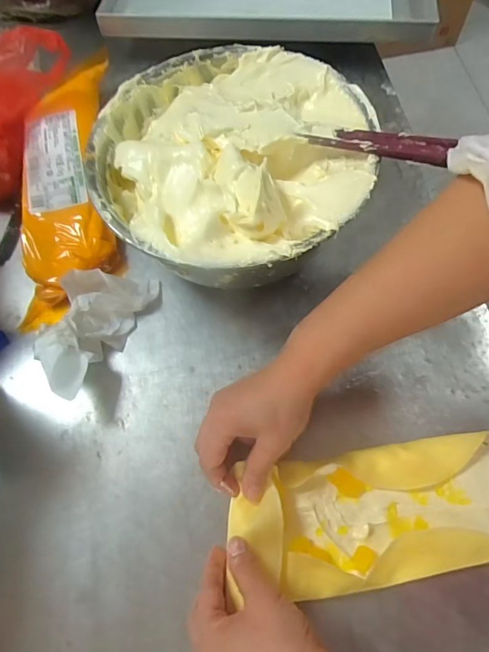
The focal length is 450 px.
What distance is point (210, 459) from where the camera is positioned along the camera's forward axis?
34.7cm

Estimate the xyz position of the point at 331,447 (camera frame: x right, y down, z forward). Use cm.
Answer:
(7.9, 11.0, 40.3)

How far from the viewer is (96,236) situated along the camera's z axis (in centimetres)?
46.8

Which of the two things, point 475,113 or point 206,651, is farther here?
point 475,113

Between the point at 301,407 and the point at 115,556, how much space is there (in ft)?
0.65

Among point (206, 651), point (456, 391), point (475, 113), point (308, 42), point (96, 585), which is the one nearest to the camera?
point (206, 651)

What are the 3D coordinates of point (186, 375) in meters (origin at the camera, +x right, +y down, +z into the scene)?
(-0.056, 0.048, 0.431)

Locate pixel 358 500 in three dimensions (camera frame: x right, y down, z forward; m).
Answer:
(0.095, 0.146, 0.372)

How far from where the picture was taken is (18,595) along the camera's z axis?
0.35 m

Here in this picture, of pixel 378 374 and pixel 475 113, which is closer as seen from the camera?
pixel 378 374

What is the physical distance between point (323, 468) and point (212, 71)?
0.41 m

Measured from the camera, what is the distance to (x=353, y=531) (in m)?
0.36

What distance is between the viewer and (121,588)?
0.35 metres

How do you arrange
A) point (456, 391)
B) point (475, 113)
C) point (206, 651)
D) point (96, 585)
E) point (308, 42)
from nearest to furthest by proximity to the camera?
point (206, 651) → point (96, 585) → point (456, 391) → point (308, 42) → point (475, 113)

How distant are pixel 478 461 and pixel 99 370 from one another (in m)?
0.36

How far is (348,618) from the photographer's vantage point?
345 millimetres

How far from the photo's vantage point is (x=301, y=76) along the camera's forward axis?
44.8 cm

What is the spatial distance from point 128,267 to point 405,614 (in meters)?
0.40

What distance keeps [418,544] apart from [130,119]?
0.46 meters

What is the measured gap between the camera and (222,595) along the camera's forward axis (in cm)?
31.4

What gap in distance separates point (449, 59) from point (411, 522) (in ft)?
5.75

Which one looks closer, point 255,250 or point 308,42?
point 255,250

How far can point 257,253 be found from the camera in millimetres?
357
